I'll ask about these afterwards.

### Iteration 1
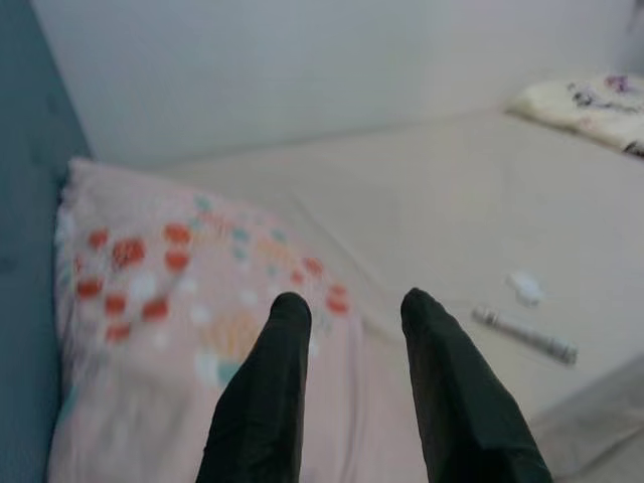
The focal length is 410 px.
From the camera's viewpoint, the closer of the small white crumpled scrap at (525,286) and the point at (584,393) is the point at (584,393).

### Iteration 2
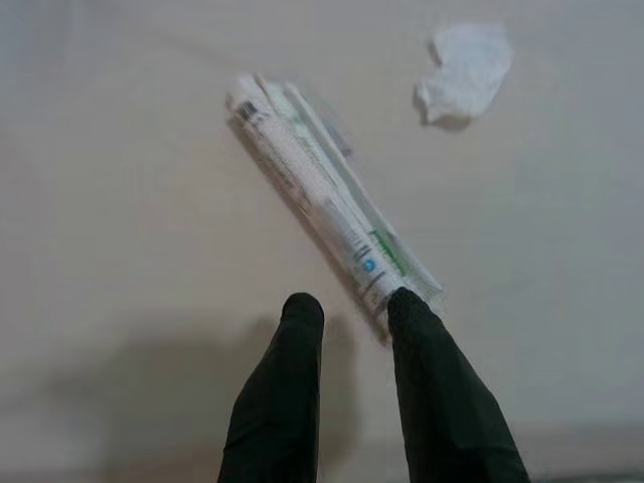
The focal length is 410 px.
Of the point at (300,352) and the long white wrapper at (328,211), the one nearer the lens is the point at (300,352).

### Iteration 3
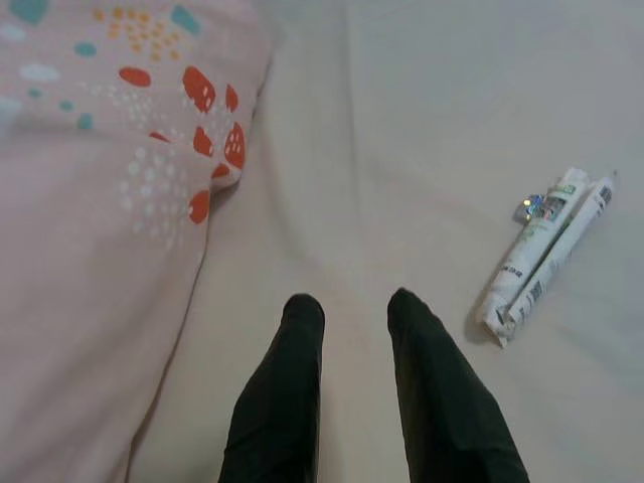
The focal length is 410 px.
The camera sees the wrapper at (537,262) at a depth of 231 millimeters.
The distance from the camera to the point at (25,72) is 235 millimeters.
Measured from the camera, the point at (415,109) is 361 millimeters away.
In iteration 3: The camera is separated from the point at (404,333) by 87 millimeters.
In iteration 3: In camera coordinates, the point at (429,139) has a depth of 330 millimeters.
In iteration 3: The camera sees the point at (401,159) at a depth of 322 millimeters.
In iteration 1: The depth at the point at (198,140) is 978 millimeters.
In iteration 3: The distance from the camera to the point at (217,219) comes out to 325 millimeters.
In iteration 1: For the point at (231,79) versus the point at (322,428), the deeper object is the point at (231,79).
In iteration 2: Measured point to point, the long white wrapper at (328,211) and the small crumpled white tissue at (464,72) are 102 millimeters apart.
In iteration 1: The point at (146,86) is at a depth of 874 millimeters.
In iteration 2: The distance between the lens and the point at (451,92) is 195 millimeters.
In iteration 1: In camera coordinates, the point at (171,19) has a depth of 830 millimeters.
